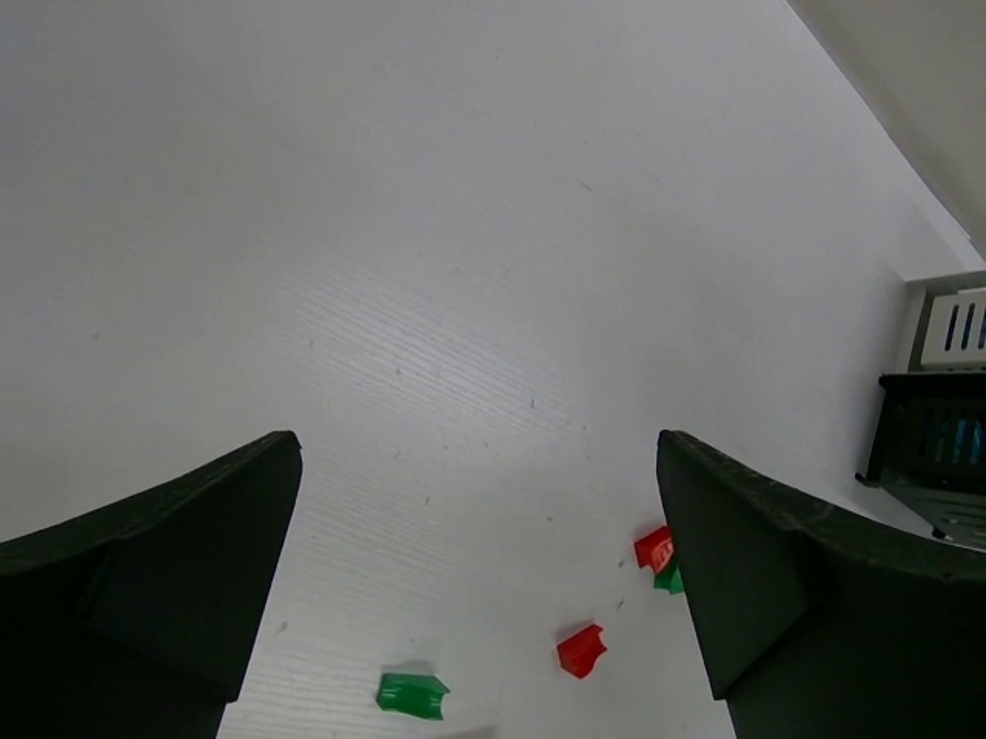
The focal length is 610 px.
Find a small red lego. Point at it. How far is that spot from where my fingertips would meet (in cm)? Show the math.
Where the fingertips would meet: pixel (473, 444), depth ≈ 14.9 cm
Small red lego: pixel (580, 650), depth ≈ 37.7 cm
Ahead = object depth - fingertip depth = 37.7 - 14.9 = 22.8 cm
Right of the fingertips ≈ 5.8 cm
Down from the fingertips ≈ 15.5 cm
Total distance = √(ahead² + right² + down²) = √(22.8² + 5.8² + 15.5²) = 28.2 cm
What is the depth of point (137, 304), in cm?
26.3
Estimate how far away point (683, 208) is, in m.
0.441
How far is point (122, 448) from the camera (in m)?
0.259
